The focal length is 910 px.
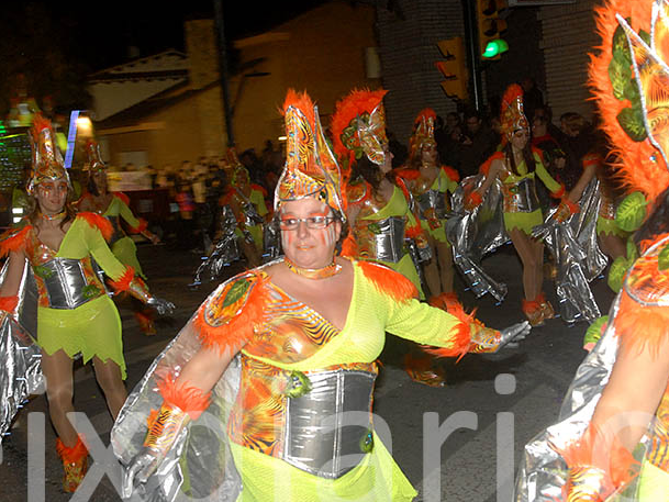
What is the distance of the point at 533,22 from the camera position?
1704cm

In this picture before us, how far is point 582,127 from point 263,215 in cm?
503

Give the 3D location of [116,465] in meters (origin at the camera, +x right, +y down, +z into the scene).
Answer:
(-1.46, 1.44, 6.20)

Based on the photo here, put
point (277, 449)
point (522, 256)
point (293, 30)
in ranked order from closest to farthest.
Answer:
1. point (277, 449)
2. point (522, 256)
3. point (293, 30)

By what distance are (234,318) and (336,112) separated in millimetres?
4462

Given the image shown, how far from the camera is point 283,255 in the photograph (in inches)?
140

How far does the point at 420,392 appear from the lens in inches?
285

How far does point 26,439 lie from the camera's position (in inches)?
284

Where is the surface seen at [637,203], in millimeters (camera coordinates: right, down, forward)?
(1566, -244, 4665)

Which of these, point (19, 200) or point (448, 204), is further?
point (448, 204)

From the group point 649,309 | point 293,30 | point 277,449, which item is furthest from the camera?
point 293,30

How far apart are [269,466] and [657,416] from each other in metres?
1.46

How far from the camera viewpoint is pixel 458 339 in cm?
358

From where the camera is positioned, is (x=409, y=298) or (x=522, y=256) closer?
(x=409, y=298)

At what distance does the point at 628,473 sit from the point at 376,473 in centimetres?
140

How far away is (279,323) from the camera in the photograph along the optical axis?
323 cm

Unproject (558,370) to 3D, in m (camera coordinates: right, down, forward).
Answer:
(1.80, 0.96, 7.30)

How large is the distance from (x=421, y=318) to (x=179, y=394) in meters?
0.98

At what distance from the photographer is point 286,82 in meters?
29.5

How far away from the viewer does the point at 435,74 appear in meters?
18.7

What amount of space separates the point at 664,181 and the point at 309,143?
1.48 meters

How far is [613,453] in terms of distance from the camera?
2131 millimetres

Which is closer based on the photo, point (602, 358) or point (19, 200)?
point (602, 358)
